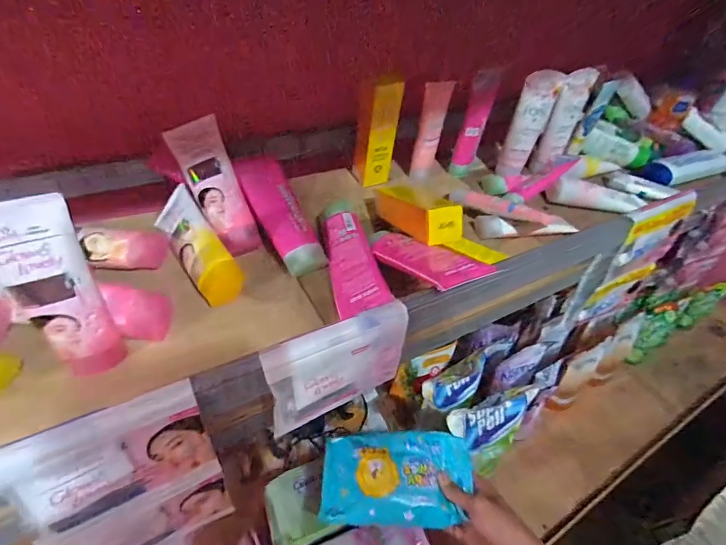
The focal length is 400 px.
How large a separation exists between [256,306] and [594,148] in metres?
0.610

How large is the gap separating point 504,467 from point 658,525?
26.0 cm

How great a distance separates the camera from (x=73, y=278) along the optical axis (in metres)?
0.277

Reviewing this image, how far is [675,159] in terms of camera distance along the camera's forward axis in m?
0.702

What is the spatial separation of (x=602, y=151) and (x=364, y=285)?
525 millimetres

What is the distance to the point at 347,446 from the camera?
51.6cm

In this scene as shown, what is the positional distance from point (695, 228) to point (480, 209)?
39.4 centimetres

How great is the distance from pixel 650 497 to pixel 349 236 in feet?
2.235

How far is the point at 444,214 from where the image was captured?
385mm

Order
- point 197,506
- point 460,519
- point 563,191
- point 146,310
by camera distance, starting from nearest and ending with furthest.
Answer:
point 197,506 < point 146,310 < point 460,519 < point 563,191

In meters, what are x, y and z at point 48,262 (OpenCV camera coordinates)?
(-0.205, -0.006, 0.262)

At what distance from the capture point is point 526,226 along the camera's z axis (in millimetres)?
495

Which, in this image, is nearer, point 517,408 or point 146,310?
point 146,310

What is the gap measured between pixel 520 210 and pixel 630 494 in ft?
1.869

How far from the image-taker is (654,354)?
2.859ft

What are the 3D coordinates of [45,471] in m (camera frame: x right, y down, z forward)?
(-0.174, 0.109, 0.220)

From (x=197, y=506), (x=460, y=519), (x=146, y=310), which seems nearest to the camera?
(x=197, y=506)

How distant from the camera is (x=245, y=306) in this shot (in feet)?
1.325

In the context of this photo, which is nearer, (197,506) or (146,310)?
(197,506)

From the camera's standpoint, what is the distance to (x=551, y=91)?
0.541 m

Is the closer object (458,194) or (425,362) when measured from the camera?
(458,194)

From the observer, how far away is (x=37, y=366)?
0.329 metres

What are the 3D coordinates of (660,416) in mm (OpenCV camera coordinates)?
(607, 293, 820)
